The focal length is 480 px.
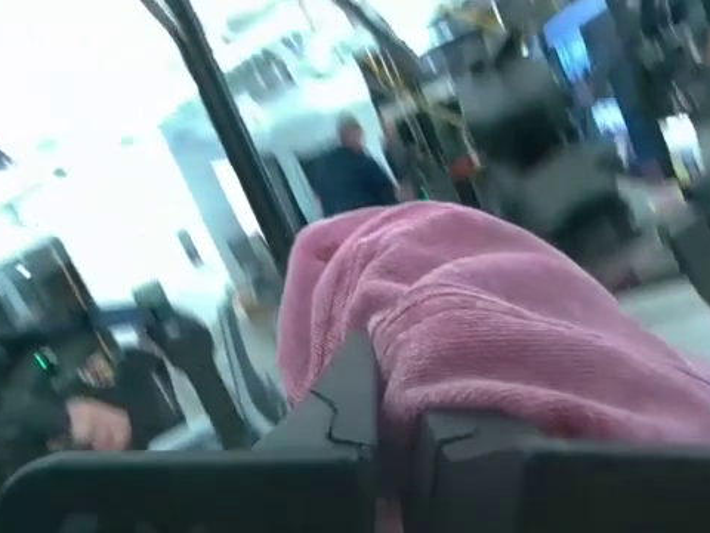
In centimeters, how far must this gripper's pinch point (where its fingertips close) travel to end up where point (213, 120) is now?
65.8

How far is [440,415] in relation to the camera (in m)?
0.068

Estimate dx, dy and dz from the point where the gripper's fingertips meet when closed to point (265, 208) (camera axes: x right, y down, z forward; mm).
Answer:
(-139, -106, 601)

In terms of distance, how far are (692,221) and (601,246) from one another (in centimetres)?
5.2

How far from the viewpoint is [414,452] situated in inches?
2.91

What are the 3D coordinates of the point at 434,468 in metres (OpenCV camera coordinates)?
(0.011, 0.027, 0.065)

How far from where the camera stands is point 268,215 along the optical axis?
2.337 ft

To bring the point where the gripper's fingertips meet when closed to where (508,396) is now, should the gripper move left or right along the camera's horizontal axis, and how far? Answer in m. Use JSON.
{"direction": "right", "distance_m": 0.018}

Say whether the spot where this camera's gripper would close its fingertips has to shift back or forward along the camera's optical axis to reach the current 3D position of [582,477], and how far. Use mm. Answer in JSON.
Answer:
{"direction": "back", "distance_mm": 73}

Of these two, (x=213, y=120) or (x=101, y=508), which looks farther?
(x=213, y=120)

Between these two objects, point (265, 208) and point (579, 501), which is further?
point (265, 208)

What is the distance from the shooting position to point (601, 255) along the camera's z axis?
319mm

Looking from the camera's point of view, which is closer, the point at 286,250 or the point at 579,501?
the point at 579,501

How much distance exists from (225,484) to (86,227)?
5168 millimetres

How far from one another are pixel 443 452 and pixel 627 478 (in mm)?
28

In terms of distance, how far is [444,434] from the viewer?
63 millimetres

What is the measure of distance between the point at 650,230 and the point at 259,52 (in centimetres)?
536.8

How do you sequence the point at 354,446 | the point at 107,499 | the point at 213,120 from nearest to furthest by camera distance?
the point at 107,499
the point at 354,446
the point at 213,120

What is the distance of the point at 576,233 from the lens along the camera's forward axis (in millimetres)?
318

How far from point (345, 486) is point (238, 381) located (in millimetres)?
1795

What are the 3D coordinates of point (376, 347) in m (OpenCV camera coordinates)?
(0.004, 0.016, 0.093)

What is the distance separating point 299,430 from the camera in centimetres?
6.1

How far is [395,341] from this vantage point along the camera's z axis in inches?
3.58

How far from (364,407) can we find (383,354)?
0.074 ft

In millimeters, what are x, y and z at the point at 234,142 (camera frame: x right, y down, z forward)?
(-177, -180, 693)

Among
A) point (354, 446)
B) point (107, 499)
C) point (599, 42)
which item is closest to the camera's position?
point (107, 499)

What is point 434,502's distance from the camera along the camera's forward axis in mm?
66
